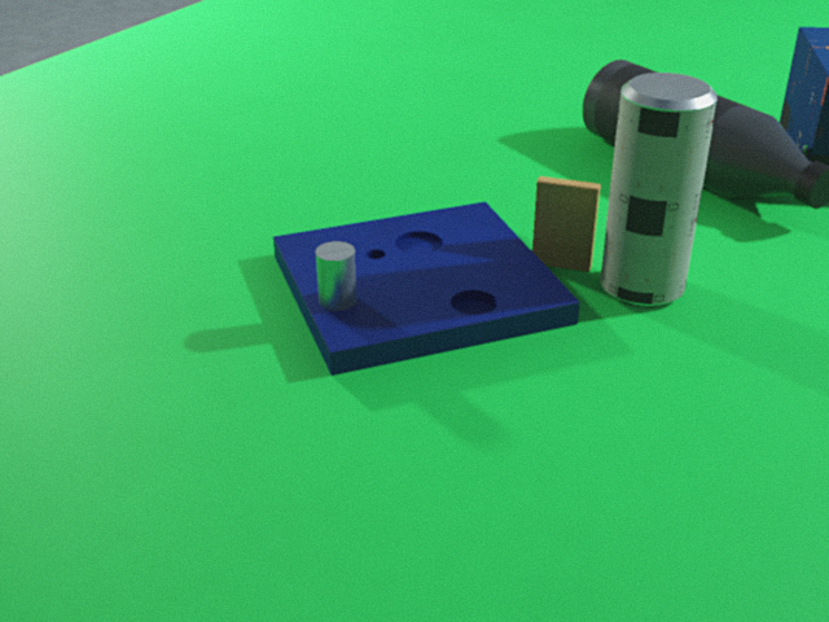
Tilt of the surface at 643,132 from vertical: 0 deg
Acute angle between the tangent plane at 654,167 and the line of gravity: 0 deg
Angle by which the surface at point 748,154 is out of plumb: 26 deg
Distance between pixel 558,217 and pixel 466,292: 8 centimeters
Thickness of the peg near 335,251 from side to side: 2 centimeters
